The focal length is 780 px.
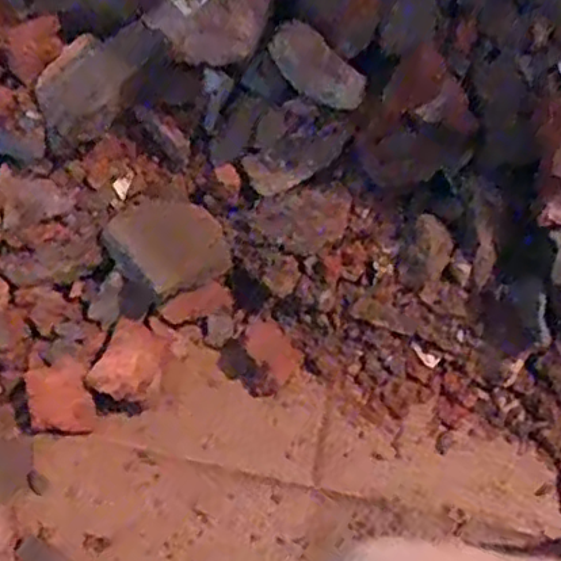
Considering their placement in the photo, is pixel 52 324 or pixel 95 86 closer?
pixel 95 86

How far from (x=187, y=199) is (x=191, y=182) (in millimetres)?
14

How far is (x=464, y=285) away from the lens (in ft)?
1.844

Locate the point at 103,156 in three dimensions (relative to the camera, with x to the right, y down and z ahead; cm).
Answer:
(-12.8, -8.9, 55.6)

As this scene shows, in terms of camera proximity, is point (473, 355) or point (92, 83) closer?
point (92, 83)

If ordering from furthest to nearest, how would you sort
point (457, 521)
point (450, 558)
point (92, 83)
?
point (457, 521), point (92, 83), point (450, 558)

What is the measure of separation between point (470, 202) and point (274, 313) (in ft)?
0.524

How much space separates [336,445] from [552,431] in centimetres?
15.4

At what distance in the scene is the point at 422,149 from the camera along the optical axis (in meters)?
0.535

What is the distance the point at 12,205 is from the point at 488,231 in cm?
32.3

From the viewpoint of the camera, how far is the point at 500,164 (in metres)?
0.514

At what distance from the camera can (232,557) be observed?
20.44 inches

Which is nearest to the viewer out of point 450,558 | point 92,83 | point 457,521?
point 450,558

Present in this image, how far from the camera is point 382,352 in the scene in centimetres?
58.7

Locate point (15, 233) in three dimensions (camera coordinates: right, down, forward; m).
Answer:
(-0.183, -0.032, 0.528)

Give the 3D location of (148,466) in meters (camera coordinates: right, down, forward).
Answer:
(-0.092, 0.130, 0.540)

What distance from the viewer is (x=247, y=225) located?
22.20 inches

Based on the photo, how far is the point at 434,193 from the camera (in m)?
0.541

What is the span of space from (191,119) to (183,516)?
0.898 feet

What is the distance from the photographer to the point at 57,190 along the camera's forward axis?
1.731 feet

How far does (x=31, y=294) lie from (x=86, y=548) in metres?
0.178

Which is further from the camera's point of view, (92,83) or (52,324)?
(52,324)

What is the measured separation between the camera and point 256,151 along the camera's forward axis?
0.547 metres
